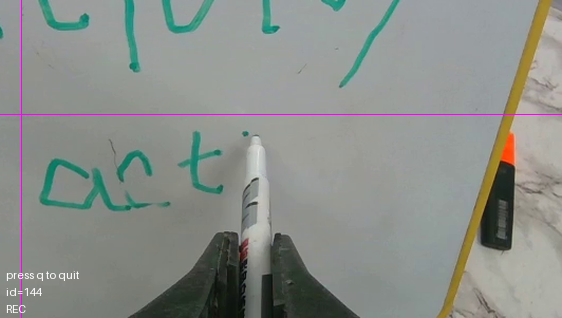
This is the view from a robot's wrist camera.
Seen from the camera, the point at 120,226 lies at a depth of two hundred ten millimetres.
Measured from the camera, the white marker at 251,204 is one hundred fifty-four millimetres away.
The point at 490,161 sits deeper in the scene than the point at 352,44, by forty-four millimetres.
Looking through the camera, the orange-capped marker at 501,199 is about three hundred seventy-three millimetres away.
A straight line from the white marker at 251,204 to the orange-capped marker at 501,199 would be two hundred ninety millimetres long.
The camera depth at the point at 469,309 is three hundred forty millimetres.
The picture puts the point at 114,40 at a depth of one hundred seventy-four millimetres.
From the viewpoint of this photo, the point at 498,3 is two hundred one millimetres away.
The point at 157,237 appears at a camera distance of two hundred seventeen millimetres.
